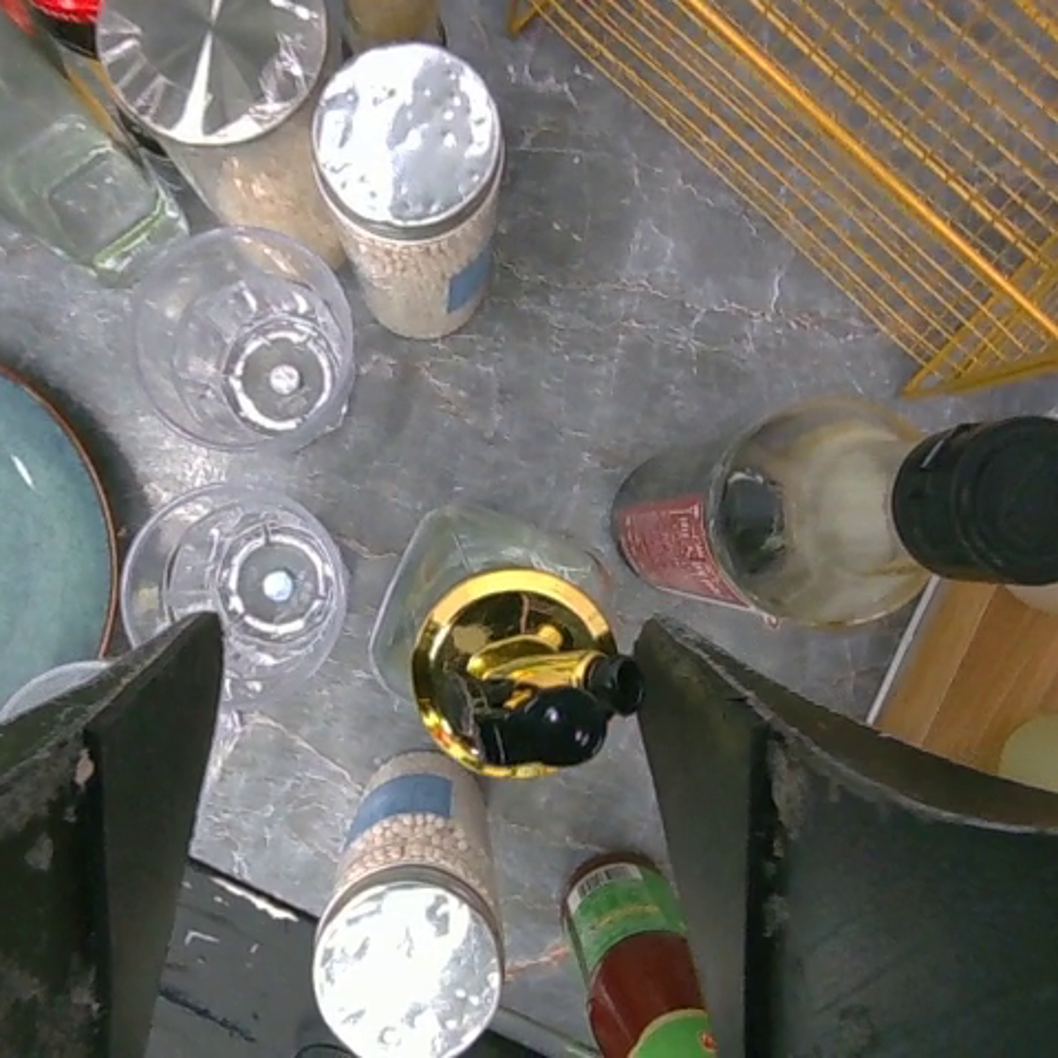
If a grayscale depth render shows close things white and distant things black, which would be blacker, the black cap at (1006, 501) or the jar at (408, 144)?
the jar

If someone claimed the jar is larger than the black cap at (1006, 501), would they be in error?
no

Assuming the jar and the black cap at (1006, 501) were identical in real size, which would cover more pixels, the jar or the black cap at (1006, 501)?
the black cap

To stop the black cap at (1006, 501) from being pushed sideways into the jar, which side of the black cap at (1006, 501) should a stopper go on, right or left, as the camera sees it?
left

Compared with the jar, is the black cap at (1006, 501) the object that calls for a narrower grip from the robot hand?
yes

